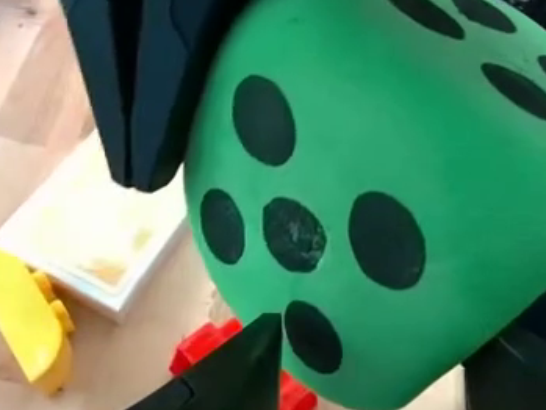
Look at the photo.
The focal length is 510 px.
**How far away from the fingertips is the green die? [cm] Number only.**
4.7

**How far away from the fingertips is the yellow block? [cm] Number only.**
16.2

